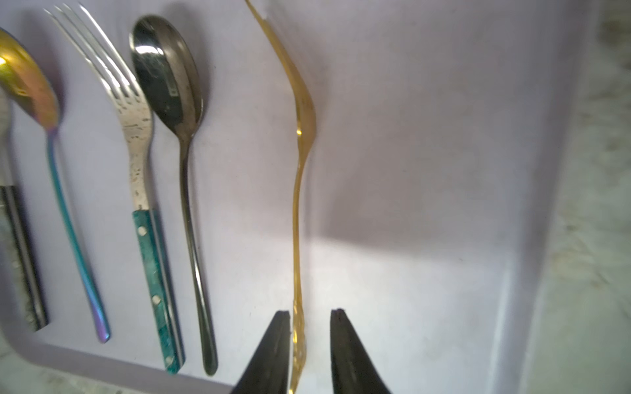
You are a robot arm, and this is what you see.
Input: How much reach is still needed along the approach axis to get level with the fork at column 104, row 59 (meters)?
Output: About 0.093 m.
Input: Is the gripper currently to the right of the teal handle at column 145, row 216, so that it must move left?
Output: Yes.
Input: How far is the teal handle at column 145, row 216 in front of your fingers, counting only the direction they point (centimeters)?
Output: About 5.6 cm.
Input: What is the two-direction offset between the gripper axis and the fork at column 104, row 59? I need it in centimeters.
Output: Left: 13.0 cm, up: 9.7 cm.
